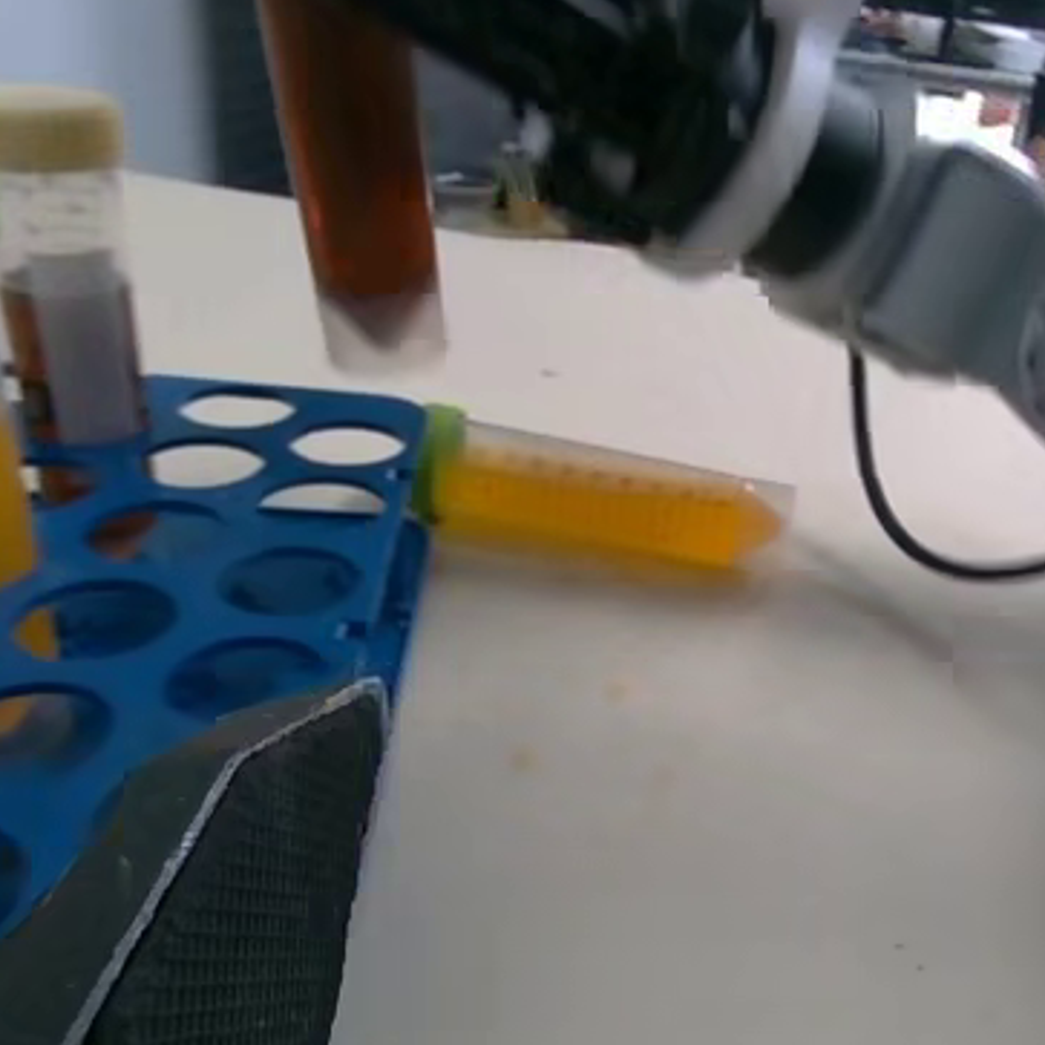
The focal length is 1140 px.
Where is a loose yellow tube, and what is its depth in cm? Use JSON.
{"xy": [600, 493], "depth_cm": 34.2}
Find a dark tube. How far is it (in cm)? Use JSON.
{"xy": [59, 274], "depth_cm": 25.2}
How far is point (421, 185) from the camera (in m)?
0.25
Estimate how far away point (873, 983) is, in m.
0.22
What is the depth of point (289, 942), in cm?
7.8
